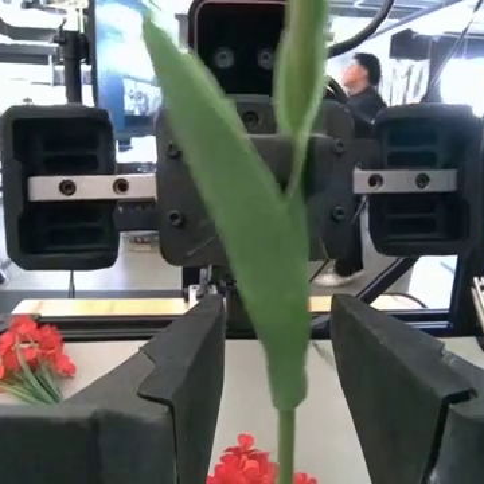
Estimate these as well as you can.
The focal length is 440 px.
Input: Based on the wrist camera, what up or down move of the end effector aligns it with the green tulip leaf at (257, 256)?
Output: About 0.8 inches up.
